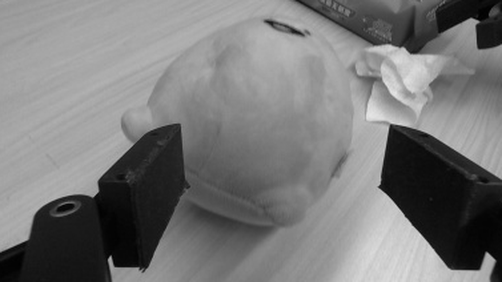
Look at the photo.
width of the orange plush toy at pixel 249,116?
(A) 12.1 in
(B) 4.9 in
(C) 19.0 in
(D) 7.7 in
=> B
